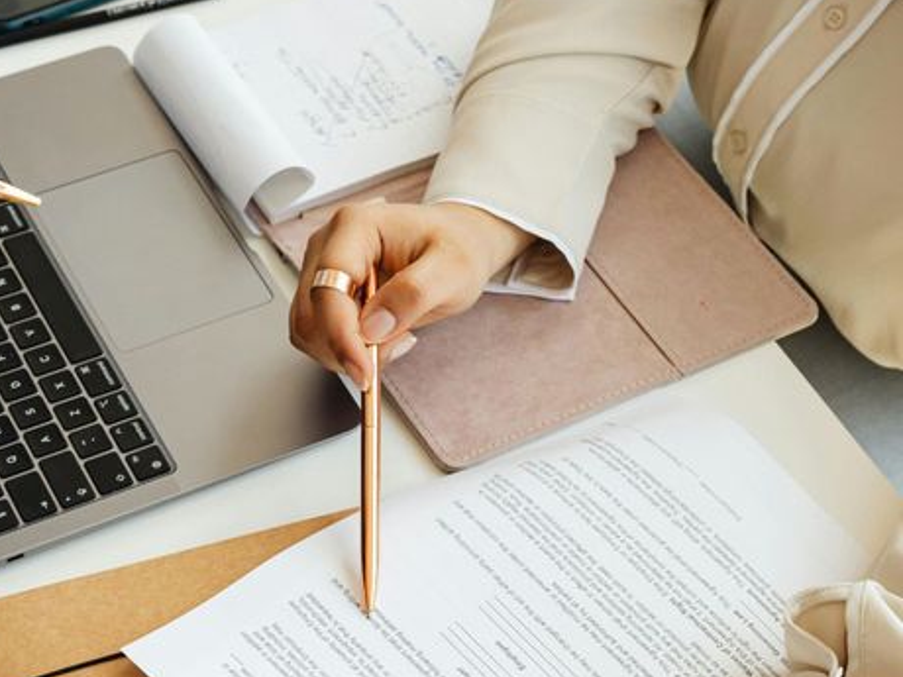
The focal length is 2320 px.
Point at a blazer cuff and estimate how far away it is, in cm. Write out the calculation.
Location: (532, 261)
Edges: (424, 199), (574, 295)
Apparent size = √((574 − 424)² + (295 − 199)²) = 178 px
Physical size ≈ 7.6 cm
Distance from the camera = focal length × physical size ÷ apparent size = 2320 × 7.6 ÷ 178 = 99.1 cm
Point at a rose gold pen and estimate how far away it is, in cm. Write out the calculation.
Location: (368, 468)
Edges: (368, 613), (371, 267)
Apparent size = √((371 − 368)² + (613 − 267)²) = 346 px
Physical size ≈ 13.1 cm
Distance from the camera = focal length × physical size ÷ apparent size = 2320 × 13.1 ÷ 346 = 87.8 cm
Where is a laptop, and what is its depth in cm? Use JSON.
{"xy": [38, 320], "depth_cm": 95.8}
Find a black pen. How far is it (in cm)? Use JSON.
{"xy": [61, 24], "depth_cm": 107.8}
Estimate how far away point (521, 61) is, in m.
1.03
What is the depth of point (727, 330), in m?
0.98
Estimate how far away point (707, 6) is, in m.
1.07
